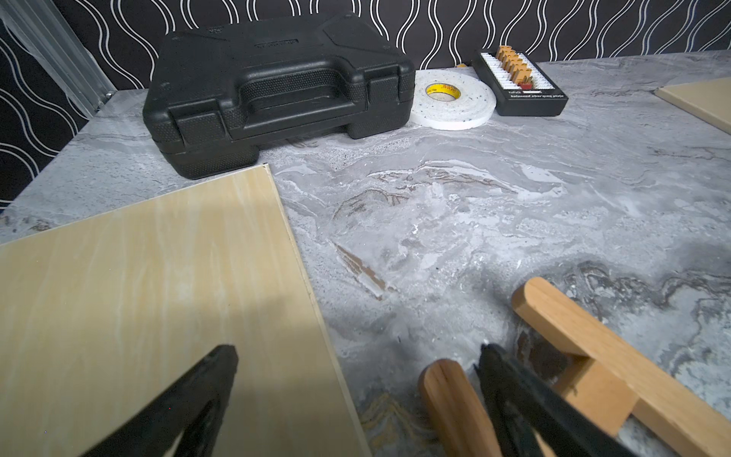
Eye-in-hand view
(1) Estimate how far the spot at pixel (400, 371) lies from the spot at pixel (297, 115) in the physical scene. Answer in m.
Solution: 0.194 m
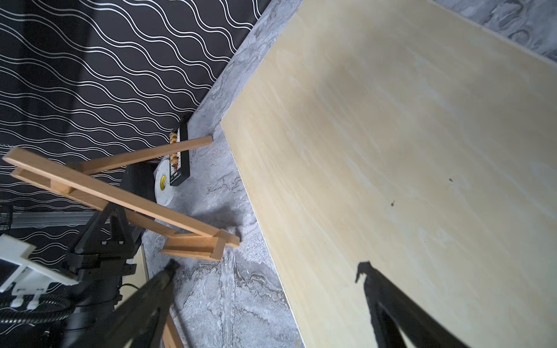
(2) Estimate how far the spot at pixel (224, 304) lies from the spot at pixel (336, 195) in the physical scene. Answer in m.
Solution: 0.257 m
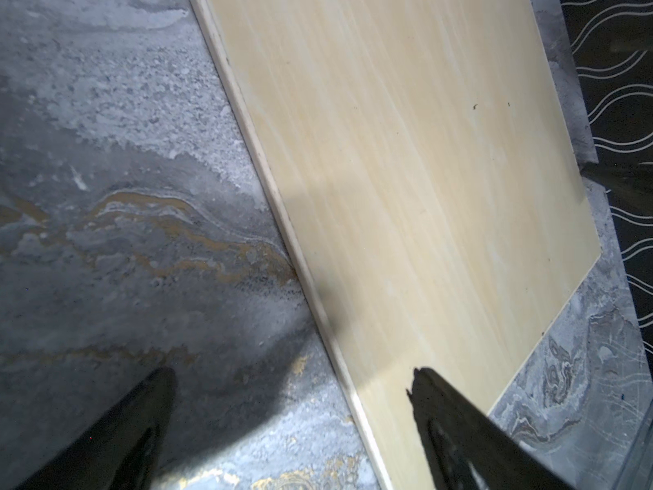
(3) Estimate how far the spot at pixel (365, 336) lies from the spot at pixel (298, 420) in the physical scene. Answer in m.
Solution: 0.047 m
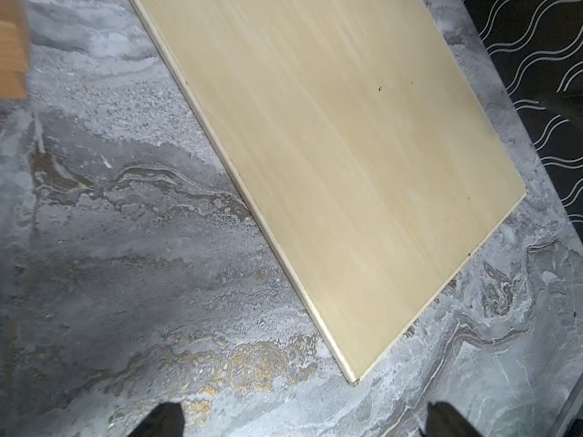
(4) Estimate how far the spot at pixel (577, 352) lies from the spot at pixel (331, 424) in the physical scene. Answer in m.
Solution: 0.307 m
